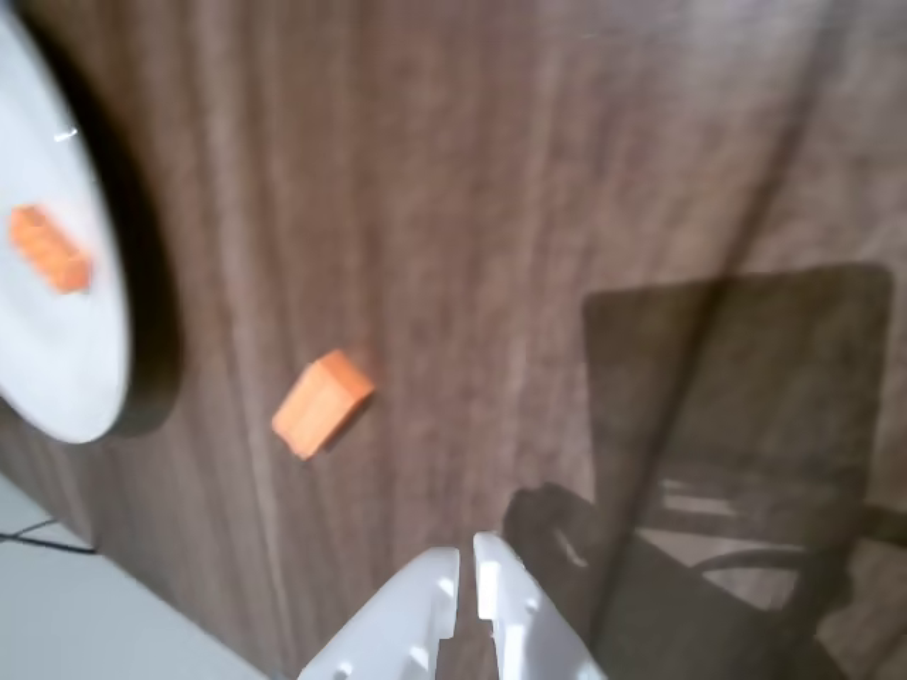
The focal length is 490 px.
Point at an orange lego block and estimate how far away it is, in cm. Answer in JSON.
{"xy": [329, 393], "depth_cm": 14.7}
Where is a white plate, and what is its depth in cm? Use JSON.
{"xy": [64, 343], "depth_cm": 23.6}
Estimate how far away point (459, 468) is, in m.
0.144
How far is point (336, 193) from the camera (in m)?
0.132
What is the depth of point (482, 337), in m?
0.124
